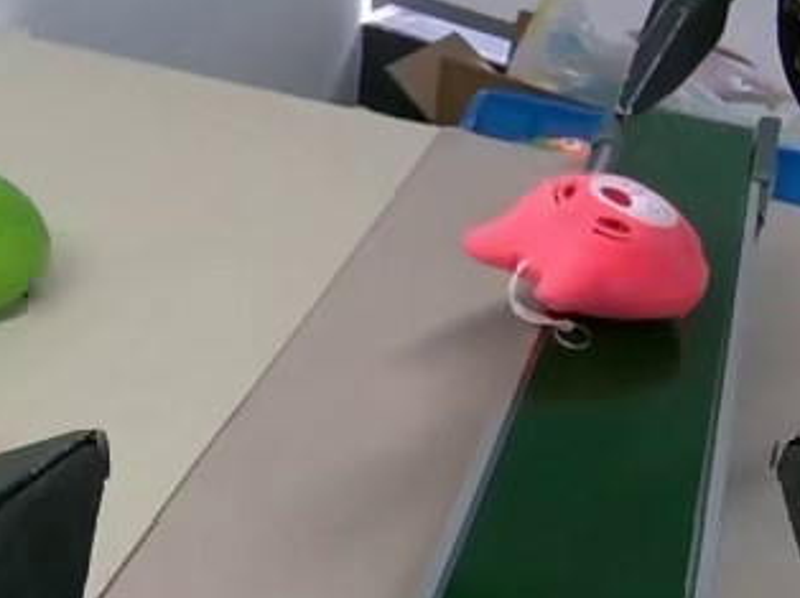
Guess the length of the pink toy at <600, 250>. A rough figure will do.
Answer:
about 10 cm
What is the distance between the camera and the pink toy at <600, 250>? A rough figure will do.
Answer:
about 40 cm
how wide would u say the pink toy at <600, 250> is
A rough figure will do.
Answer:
about 6 cm
